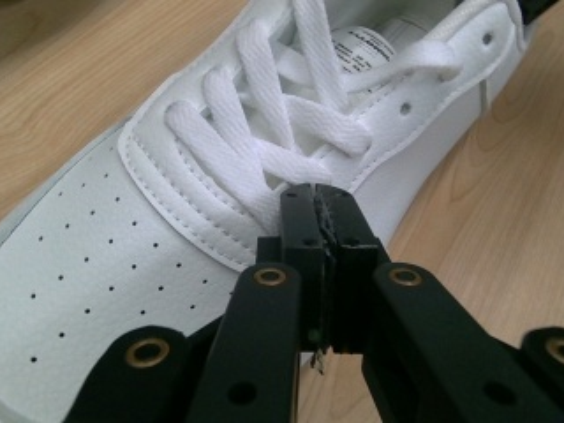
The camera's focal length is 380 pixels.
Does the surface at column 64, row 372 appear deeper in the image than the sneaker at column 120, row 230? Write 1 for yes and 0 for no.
0
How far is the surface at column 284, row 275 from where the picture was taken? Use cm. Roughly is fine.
7 cm.
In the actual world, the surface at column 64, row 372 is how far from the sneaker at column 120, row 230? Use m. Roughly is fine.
0.04 m.
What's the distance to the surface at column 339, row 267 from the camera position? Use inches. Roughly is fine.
3 in.
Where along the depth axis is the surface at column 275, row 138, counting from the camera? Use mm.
122 mm.
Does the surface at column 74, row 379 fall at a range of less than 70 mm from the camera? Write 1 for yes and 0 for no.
0
